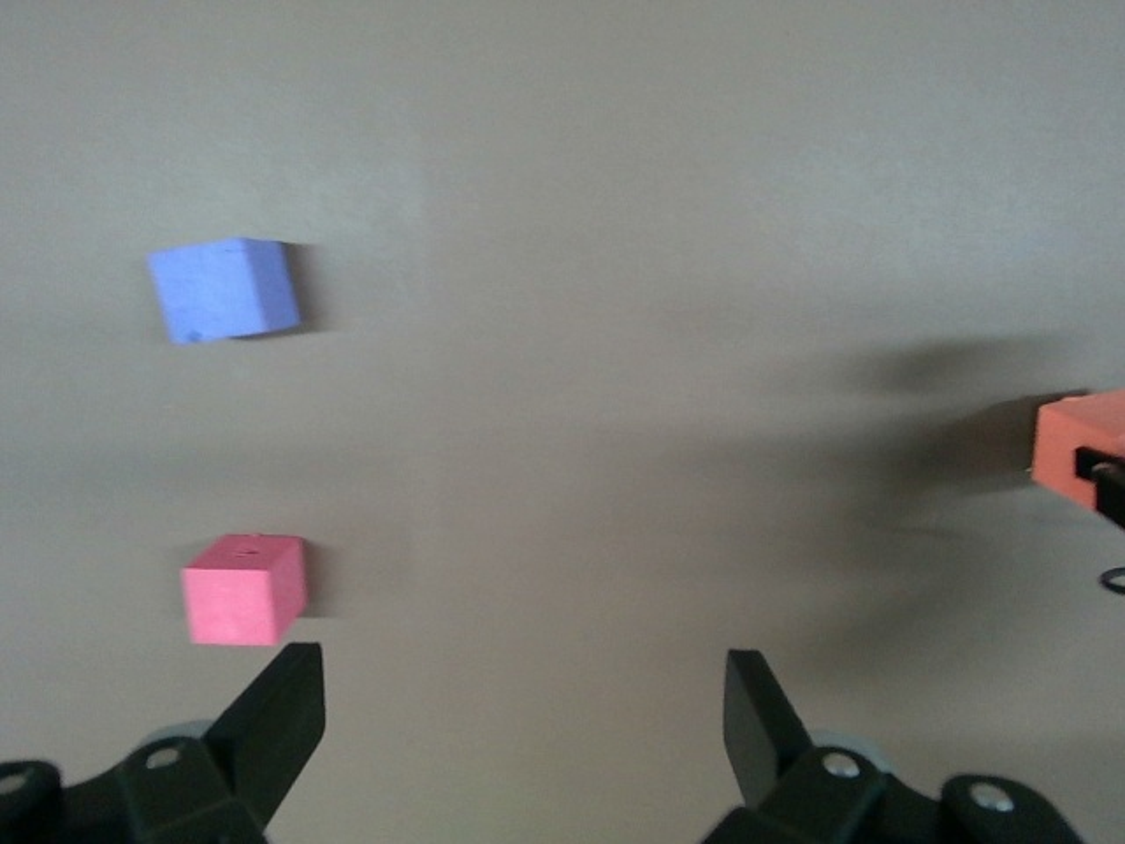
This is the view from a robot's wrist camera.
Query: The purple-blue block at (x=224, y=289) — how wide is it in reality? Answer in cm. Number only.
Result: 8.0
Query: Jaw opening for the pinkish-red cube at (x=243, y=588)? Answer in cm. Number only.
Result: 8.4
